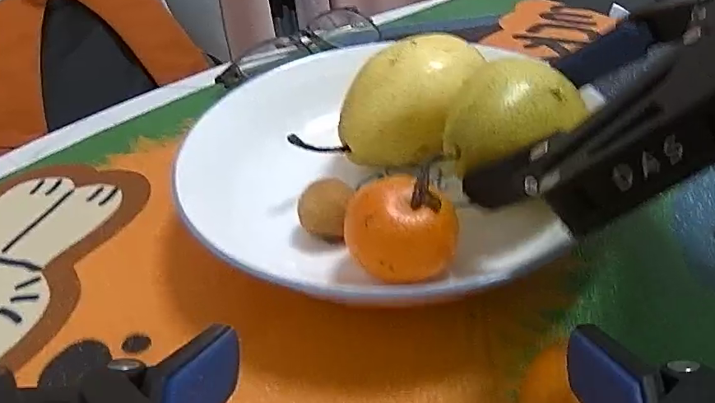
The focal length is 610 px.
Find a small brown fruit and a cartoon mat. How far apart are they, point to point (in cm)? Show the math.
Small brown fruit: pixel (324, 209), depth ≈ 24.8 cm
Cartoon mat: pixel (100, 265), depth ≈ 26.8 cm
Difference in the image plane ≈ 11.8 cm
Depth difference = 26.8 - 24.8 = 2.0 cm
Straight-line distance = √(difference in the image plane² + depth difference²) = √(11.8² + 2.0²) = 12.0 cm
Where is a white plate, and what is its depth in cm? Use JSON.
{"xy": [240, 208], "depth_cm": 26.4}
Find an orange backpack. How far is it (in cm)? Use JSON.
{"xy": [67, 51], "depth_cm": 57.8}
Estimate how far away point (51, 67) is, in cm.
56.4
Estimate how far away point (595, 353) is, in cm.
12.8
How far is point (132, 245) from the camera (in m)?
0.280
